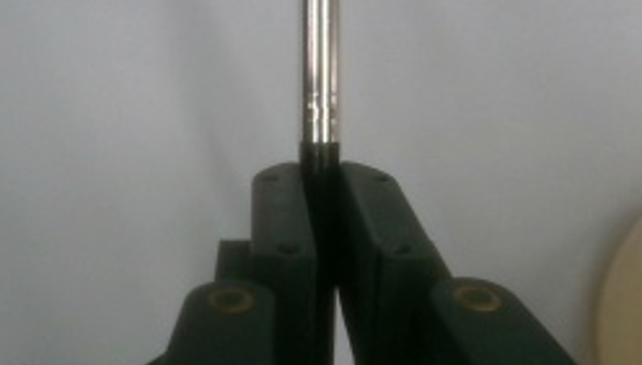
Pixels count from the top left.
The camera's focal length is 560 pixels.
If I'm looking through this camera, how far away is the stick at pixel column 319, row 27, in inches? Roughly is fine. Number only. 3
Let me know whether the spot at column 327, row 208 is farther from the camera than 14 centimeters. Nope
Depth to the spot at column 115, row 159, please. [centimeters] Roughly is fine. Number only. 15
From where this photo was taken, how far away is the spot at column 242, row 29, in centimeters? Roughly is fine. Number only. 16
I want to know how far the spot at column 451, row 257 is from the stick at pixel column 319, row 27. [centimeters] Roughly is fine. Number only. 10
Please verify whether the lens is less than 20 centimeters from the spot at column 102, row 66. Yep
